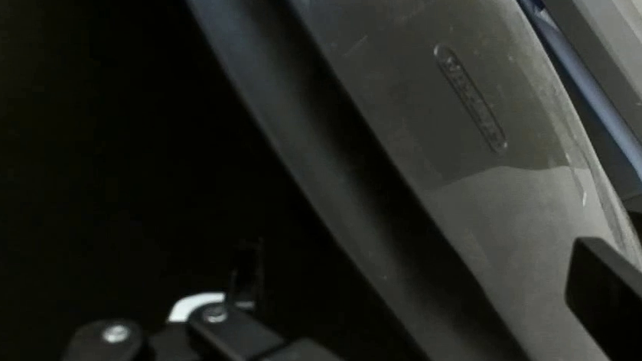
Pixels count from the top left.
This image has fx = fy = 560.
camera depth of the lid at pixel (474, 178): 17 cm
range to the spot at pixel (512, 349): 16 cm
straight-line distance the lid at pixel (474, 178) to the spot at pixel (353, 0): 6 cm
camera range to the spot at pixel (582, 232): 21 cm
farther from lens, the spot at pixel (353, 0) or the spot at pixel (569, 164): the spot at pixel (569, 164)
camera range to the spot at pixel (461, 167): 17 cm
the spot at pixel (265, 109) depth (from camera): 15 cm
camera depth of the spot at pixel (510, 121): 20 cm
